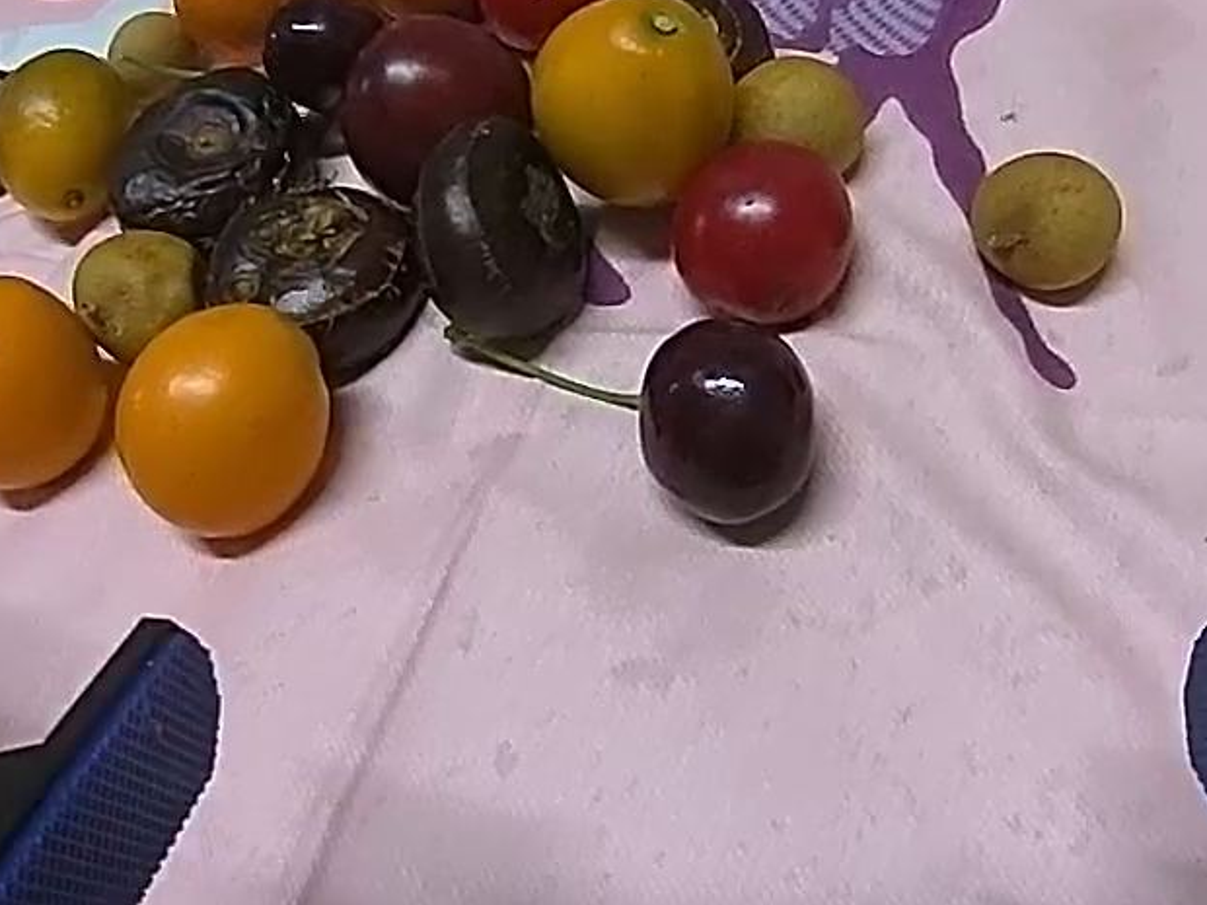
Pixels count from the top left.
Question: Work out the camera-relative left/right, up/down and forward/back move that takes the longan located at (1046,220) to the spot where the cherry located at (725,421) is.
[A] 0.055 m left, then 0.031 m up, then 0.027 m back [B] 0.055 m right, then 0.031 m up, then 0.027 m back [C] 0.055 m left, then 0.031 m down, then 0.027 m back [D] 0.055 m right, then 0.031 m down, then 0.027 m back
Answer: C

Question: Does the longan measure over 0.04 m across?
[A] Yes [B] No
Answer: B

